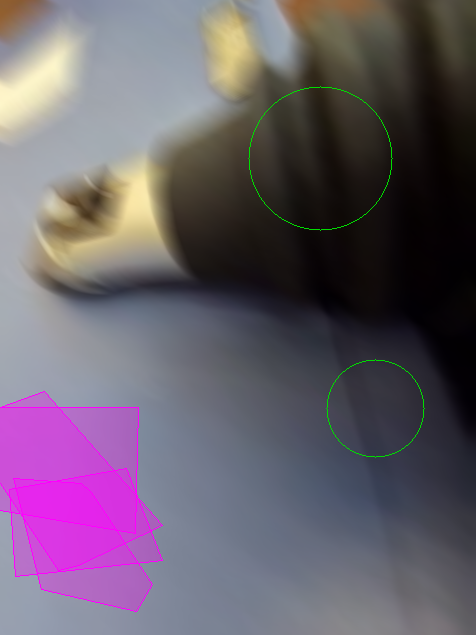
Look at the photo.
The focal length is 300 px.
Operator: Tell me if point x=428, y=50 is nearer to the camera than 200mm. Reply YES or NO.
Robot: YES.
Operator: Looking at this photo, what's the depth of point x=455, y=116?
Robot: 73mm.
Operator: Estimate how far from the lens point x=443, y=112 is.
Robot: 74mm.
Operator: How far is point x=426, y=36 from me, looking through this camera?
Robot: 77mm.
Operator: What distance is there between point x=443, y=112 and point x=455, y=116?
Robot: 3mm.
